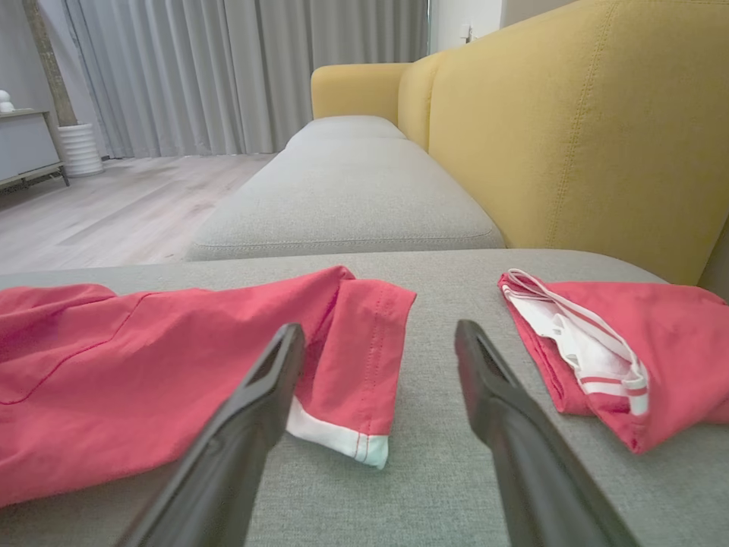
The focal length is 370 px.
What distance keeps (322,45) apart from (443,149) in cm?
260.6

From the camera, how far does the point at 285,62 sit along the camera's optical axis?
335.7cm

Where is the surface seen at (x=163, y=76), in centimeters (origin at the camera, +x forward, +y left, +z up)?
(335.0, 172.4, 169.1)

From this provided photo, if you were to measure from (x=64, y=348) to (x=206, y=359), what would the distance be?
0.252 feet

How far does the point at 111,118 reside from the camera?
11.518 ft

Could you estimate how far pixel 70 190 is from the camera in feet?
8.420

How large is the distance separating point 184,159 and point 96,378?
3744mm

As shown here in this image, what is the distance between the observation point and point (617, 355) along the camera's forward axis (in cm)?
23.3

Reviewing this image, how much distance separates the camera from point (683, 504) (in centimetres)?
16.6

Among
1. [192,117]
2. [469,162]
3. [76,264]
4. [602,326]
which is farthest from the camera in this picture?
[192,117]

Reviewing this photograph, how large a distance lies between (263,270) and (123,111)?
13.069 feet

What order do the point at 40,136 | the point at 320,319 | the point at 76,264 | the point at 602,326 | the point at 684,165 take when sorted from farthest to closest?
the point at 40,136, the point at 76,264, the point at 684,165, the point at 602,326, the point at 320,319

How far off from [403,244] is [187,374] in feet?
1.470

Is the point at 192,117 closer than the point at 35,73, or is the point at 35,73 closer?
the point at 35,73

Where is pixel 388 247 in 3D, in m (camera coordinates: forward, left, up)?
(0.610, -0.039, 0.042)

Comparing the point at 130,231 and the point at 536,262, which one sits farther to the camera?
the point at 130,231

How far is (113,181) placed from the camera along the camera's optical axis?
275.2cm

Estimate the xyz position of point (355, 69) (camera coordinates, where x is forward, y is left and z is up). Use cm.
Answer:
(264.1, 5.6, 137.8)

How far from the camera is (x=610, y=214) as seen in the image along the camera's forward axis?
54.7 centimetres

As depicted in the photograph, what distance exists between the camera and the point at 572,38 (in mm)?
522

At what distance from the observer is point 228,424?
0.237 feet

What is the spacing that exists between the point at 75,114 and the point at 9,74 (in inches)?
21.14

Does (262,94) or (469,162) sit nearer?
(469,162)
